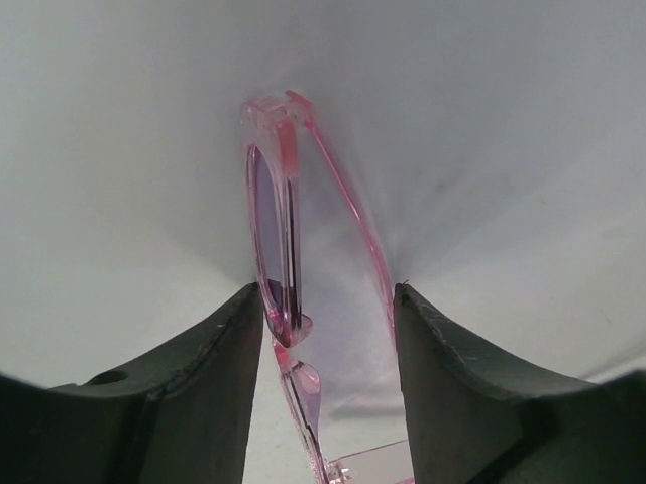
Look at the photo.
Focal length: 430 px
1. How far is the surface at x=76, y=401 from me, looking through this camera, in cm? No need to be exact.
Looks like 4 cm.
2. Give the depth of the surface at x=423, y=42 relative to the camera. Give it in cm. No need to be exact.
The camera is 12 cm from the surface at x=423, y=42.
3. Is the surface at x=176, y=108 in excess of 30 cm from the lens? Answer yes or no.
no
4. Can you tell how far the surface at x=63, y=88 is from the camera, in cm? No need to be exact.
I'd say 12 cm.
